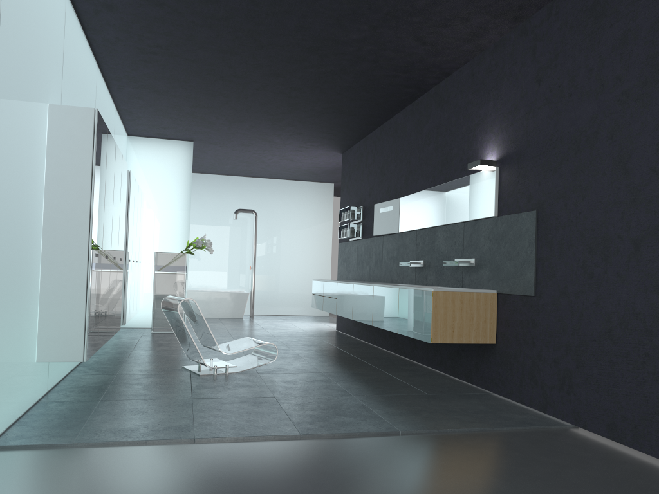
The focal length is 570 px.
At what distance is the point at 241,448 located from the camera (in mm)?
3895

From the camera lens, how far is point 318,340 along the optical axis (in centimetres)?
1019

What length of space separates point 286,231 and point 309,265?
3.83 ft

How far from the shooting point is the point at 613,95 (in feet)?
14.6

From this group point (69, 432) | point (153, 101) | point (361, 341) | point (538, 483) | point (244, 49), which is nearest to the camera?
point (538, 483)

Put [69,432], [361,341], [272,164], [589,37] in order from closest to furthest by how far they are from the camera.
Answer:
[69,432] < [589,37] < [361,341] < [272,164]

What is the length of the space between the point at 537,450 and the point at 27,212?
4.21 meters

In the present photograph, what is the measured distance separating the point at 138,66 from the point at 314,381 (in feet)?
15.1

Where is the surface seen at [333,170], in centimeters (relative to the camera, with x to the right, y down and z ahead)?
(9, -223, 1421)

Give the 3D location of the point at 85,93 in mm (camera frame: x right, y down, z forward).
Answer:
(-2828, -1927, 6625)

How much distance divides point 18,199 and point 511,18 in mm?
4757

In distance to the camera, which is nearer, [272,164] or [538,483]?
[538,483]

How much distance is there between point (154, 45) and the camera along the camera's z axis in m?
6.65

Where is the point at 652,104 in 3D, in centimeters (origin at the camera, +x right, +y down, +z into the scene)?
(231, -111, 407)

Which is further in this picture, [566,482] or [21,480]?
[566,482]

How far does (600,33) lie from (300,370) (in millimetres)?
4710

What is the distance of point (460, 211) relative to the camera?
22.3ft

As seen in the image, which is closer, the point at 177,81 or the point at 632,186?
the point at 632,186

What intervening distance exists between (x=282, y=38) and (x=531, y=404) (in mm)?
4617

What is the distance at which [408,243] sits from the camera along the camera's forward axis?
8.39m

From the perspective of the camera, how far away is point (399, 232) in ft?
28.5

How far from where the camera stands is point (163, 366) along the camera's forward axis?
274 inches

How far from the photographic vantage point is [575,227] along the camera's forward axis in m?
4.83
